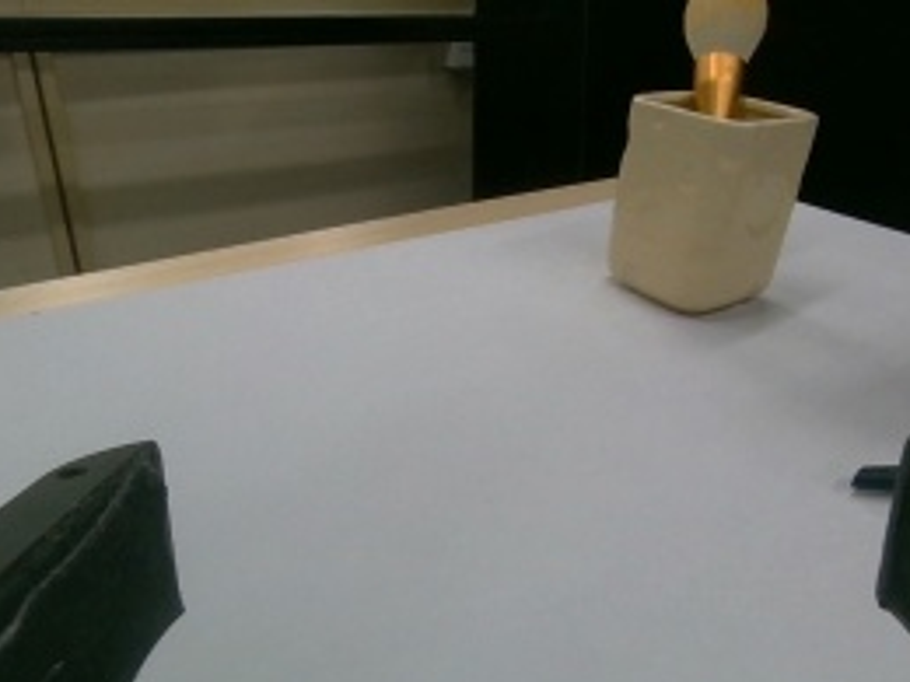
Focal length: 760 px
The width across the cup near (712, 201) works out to 98 mm.
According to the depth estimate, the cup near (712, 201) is 400 mm from the camera.
